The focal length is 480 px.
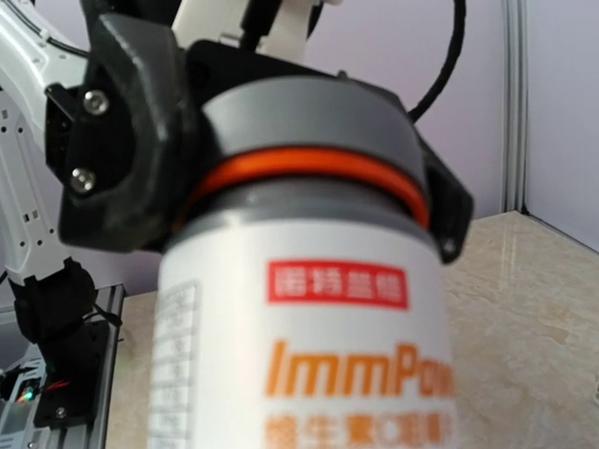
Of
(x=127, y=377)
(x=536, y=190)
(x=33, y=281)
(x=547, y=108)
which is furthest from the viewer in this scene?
(x=536, y=190)

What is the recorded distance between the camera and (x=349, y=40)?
71.8cm

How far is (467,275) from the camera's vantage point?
2.163ft

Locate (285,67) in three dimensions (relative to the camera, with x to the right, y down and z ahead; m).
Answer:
(-0.003, -0.048, 0.141)

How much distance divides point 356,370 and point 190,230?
0.105 ft

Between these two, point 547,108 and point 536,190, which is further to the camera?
point 536,190

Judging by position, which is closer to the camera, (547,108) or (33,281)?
(33,281)

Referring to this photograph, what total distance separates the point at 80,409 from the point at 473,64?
794mm

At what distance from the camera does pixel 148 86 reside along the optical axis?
0.08 metres

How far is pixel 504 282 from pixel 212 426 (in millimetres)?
653

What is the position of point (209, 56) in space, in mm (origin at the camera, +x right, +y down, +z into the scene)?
(-25, -49, 135)

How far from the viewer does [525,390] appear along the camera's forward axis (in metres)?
0.44

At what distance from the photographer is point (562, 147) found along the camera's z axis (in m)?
0.75

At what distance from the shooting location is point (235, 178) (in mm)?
73

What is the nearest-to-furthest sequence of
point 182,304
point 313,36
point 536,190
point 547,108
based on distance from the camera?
point 182,304, point 313,36, point 547,108, point 536,190

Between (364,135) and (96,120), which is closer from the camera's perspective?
(364,135)

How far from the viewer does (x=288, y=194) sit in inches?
2.66

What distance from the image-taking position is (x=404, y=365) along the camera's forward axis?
0.197ft

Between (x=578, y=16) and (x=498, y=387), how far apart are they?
571 millimetres

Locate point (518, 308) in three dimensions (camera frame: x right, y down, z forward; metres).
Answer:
(0.283, 0.106, 0.569)

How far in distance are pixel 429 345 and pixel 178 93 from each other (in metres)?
0.06

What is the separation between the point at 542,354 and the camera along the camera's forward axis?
18.98 inches

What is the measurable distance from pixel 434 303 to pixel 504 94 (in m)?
0.88
